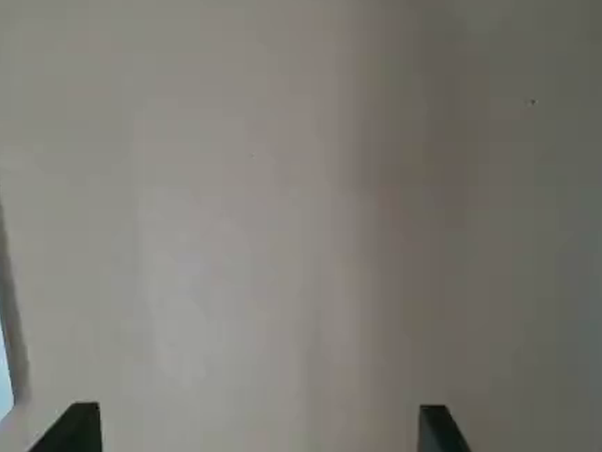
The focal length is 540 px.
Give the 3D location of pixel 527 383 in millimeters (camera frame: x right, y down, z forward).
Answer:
(252, 175, 597)

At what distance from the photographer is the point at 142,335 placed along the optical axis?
590 millimetres

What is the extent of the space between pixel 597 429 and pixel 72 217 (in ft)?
2.056

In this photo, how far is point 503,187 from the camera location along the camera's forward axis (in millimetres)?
576

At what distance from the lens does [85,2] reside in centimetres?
55.5

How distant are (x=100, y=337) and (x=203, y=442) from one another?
6.55 inches

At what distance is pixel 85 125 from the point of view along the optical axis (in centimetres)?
56.7

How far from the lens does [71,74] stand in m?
0.562

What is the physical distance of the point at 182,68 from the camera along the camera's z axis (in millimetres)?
562

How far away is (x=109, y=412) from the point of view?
1.966 ft

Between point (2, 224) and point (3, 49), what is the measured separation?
0.185 metres

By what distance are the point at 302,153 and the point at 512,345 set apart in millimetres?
312

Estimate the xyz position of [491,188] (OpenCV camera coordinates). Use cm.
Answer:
(20.2, -4.0, 57.6)

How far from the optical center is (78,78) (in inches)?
22.15

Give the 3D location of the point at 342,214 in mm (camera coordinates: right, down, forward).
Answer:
(44, -12, 578)

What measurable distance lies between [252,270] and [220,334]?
0.080m

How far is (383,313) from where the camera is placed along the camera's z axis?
1.932ft

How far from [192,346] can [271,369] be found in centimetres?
9.1
